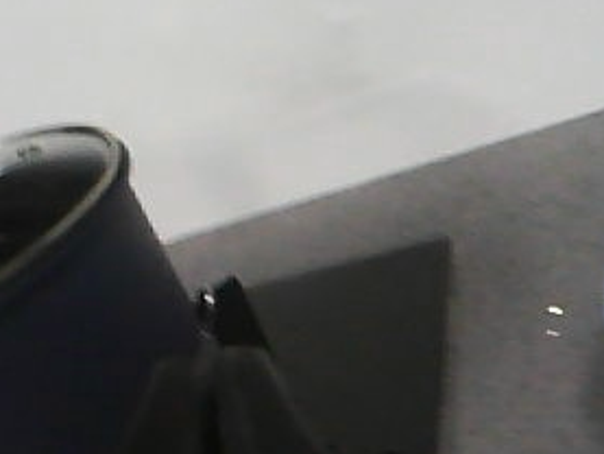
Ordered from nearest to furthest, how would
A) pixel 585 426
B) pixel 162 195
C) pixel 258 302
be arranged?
pixel 585 426 → pixel 258 302 → pixel 162 195

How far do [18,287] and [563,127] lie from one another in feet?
1.195

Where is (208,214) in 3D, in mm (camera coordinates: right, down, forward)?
(-59, -7, 667)

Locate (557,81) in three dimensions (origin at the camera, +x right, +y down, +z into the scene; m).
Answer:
(0.142, -0.081, 0.606)

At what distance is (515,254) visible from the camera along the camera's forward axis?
511mm

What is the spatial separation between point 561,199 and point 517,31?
11.1 cm

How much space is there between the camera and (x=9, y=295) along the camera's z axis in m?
0.319

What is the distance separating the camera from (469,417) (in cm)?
42.5

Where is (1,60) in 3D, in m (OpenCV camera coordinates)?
(-0.180, -0.100, 0.623)

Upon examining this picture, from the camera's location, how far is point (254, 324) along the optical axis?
18.47 inches

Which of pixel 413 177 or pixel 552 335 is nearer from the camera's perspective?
pixel 552 335

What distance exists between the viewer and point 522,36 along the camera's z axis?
59.4cm

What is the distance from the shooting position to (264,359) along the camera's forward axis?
0.375 ft

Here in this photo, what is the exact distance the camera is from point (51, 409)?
0.337 metres

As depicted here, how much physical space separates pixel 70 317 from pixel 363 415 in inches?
5.98

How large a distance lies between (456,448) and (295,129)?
0.267 meters

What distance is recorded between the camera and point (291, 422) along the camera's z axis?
0.097 m

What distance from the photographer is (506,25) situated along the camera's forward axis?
1.939 ft

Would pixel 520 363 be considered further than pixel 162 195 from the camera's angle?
No

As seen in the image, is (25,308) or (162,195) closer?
(25,308)

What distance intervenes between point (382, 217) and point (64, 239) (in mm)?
284

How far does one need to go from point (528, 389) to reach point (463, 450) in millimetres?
37

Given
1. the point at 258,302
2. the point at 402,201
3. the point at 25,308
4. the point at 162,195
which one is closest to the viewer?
the point at 25,308
